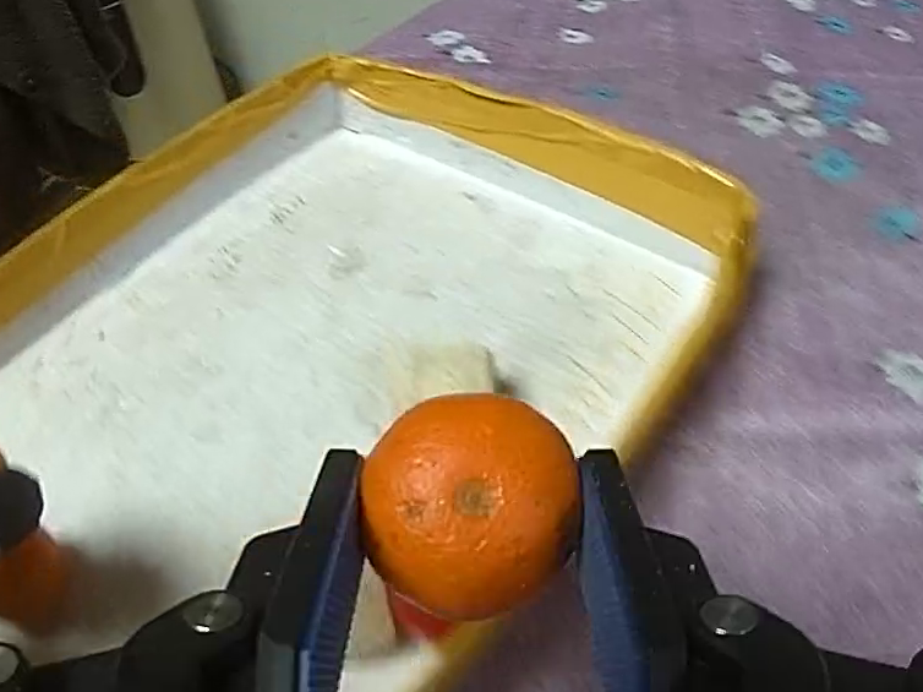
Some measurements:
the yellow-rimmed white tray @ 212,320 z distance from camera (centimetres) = 27.4
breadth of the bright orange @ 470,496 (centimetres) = 3.0
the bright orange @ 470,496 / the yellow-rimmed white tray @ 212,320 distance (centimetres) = 20.1
